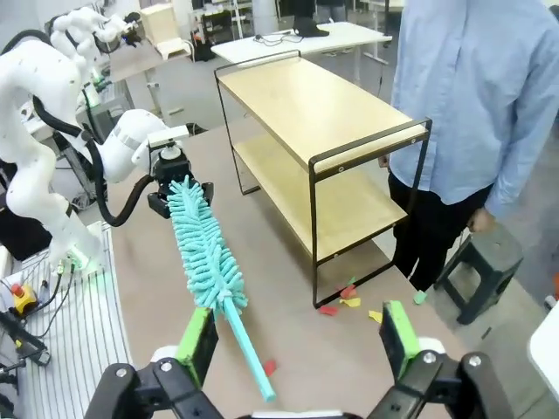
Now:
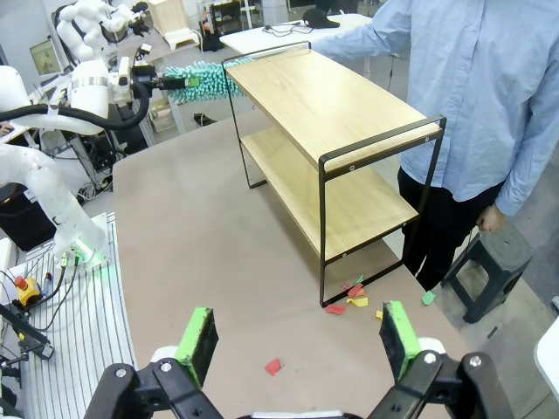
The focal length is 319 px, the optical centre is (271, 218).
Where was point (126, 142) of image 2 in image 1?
hidden
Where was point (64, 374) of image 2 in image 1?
[61, 379]
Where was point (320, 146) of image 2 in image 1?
[310, 149]
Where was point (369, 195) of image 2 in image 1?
[359, 198]
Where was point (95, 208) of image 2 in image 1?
[89, 217]
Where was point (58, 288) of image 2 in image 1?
[54, 295]
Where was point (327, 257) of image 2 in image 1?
[318, 258]
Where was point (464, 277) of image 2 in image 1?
[456, 278]
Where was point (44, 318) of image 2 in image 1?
[41, 324]
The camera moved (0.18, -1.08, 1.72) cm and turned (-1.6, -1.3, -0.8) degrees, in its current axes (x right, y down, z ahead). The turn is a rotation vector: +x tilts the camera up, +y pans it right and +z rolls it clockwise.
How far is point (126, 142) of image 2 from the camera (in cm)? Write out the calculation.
Match in image 1: hidden, so can't triangulate
Depth by eye ≈ 230.0 cm
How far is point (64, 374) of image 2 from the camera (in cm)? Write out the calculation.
Match in image 1: (61, 379)
Lens distortion: too large to triangulate
Depth by eye ≈ 71.4 cm
